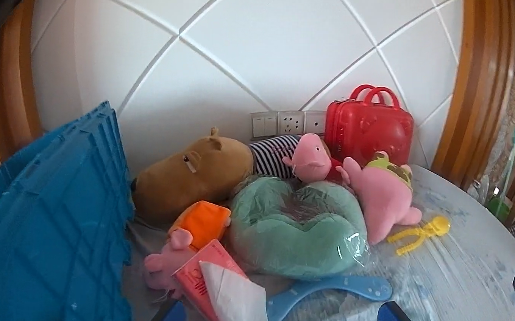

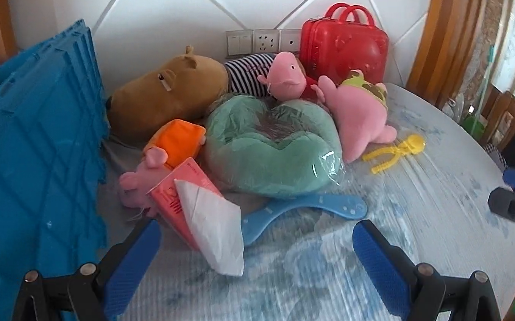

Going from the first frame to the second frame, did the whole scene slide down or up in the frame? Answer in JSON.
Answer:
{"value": "up"}
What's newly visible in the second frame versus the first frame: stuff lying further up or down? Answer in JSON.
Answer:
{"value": "down"}
